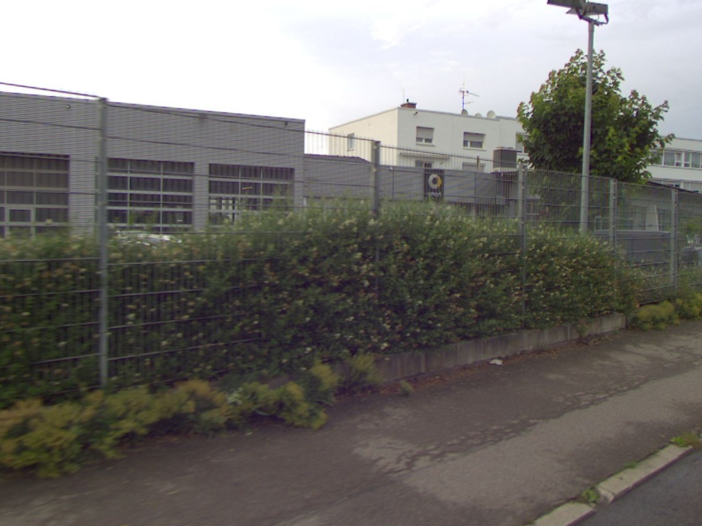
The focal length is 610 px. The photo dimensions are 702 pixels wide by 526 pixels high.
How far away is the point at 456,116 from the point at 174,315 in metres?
47.1

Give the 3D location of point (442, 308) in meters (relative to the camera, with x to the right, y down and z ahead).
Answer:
(0.90, 0.43, 6.10)

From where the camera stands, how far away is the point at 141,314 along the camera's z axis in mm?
4321

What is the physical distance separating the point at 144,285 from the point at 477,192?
3.82 m

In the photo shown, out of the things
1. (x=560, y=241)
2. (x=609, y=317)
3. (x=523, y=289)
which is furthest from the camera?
(x=609, y=317)

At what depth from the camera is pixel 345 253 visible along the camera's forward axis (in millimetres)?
5314

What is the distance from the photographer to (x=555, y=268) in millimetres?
7682

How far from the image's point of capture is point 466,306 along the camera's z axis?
6396 millimetres

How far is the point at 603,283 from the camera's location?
8657 mm

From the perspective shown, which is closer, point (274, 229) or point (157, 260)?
point (157, 260)

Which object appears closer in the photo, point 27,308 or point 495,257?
point 27,308

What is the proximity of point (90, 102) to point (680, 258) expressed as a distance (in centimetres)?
2266

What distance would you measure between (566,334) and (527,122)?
21.8ft

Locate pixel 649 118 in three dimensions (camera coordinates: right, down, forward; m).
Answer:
(6.04, -2.84, 12.62)

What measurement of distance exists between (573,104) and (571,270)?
5928 millimetres

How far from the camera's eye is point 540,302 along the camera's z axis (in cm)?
757

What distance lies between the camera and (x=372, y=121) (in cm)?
4996

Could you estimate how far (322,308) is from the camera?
16.9 ft

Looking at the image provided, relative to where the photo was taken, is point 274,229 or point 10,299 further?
point 274,229

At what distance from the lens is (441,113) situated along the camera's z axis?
48167 mm

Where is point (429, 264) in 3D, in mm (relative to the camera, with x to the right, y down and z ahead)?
(768, 10, 6074)

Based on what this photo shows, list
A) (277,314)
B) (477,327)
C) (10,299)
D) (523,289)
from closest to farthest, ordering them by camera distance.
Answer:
(10,299) < (277,314) < (477,327) < (523,289)

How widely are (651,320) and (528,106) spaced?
211 inches
